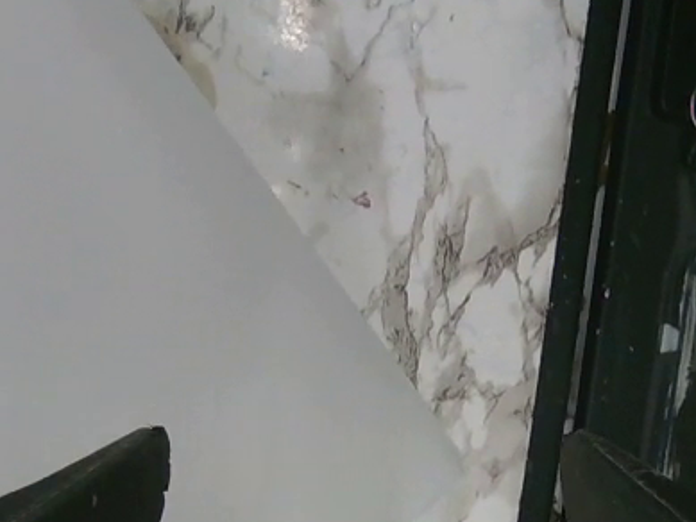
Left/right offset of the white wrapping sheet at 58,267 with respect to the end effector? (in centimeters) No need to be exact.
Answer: 12 cm to the left
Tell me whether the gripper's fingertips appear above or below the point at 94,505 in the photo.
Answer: above
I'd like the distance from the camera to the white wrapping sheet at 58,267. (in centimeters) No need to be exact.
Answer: ~26 cm
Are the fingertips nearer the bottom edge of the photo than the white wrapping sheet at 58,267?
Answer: yes
